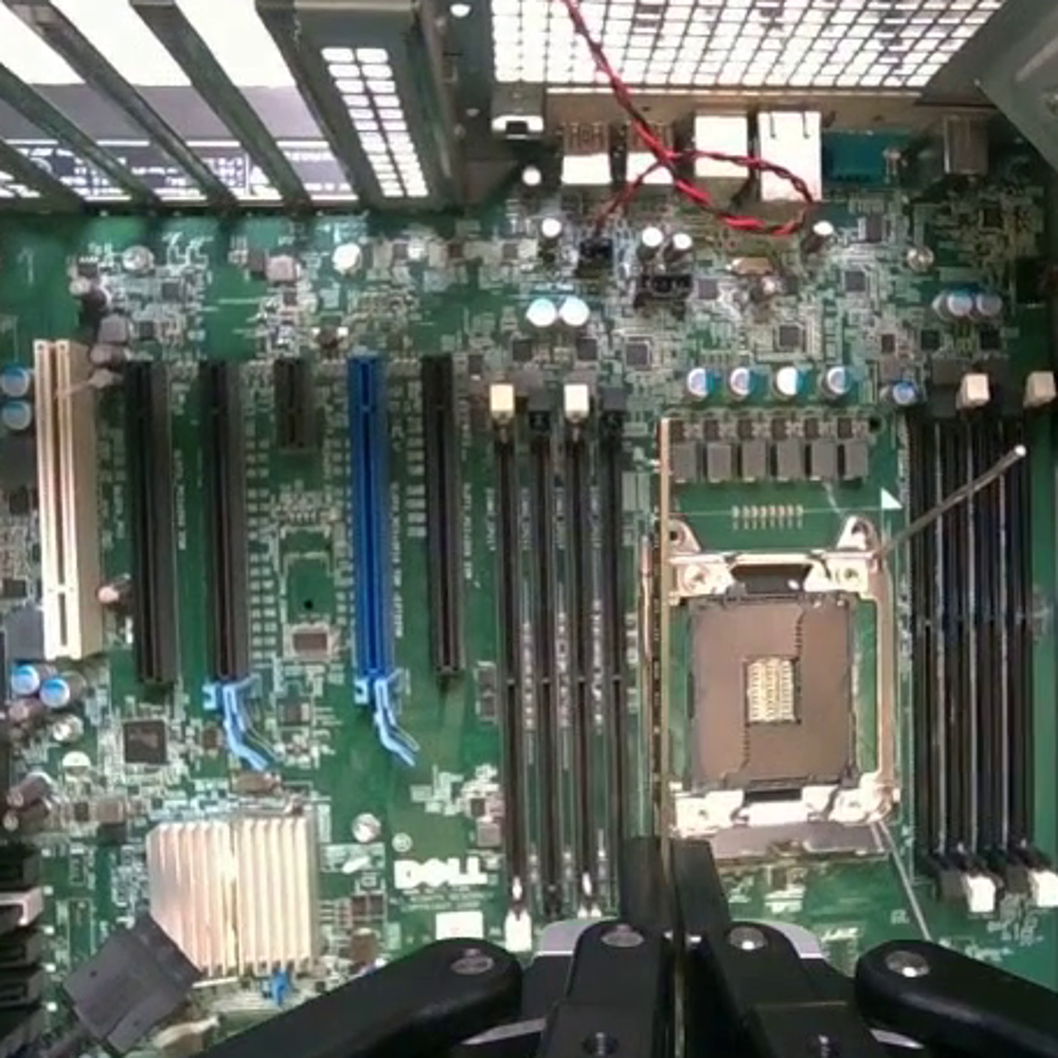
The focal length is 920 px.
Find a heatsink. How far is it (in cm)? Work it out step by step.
Position in the image: (230, 878)
Edges: (150, 900), (315, 892)
Size in the image = sqrt((315 - 150)^2 + (900 - 892)^2) = 165 px
Physical size: about 4.6 cm
Depth = focal length * physical size / size in the image = 920 * 4.6 / 165 = 25.6 cm
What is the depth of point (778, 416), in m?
0.277
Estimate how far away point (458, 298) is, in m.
0.269
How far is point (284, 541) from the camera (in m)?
0.266
